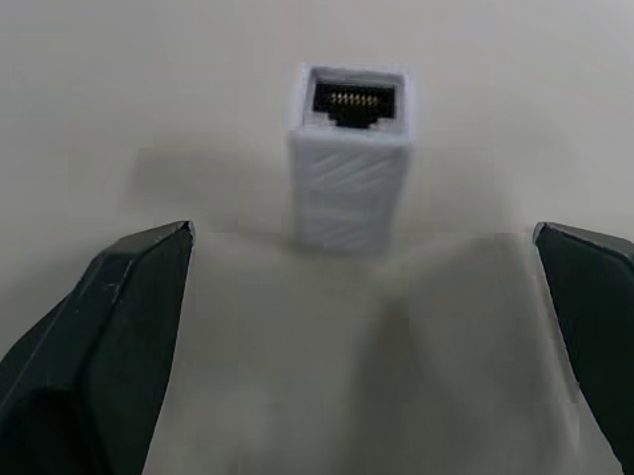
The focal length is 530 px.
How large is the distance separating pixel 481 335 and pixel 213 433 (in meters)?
0.050

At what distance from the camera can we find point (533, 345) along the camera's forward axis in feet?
0.316

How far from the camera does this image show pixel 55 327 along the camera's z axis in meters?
0.065

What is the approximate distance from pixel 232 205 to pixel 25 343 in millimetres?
50

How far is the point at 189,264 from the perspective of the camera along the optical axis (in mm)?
102

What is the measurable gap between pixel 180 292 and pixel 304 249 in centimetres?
2.5

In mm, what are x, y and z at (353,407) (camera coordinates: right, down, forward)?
(6, 29, 90)

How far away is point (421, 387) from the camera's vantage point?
0.092 metres

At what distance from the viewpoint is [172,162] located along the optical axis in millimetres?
111

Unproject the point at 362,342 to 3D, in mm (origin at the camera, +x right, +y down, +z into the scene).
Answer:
(8, 19, 96)

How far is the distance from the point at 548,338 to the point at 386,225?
37 mm

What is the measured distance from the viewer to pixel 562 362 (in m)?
0.095

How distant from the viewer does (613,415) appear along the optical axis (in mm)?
75

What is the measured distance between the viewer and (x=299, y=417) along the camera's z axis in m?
0.089

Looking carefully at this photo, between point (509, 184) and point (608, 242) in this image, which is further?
point (509, 184)

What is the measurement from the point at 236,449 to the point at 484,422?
0.042m

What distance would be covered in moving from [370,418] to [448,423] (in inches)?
0.52

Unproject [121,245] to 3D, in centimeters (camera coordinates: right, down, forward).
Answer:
(-3.0, 0.1, 8.0)

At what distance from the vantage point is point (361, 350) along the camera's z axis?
9.5 centimetres
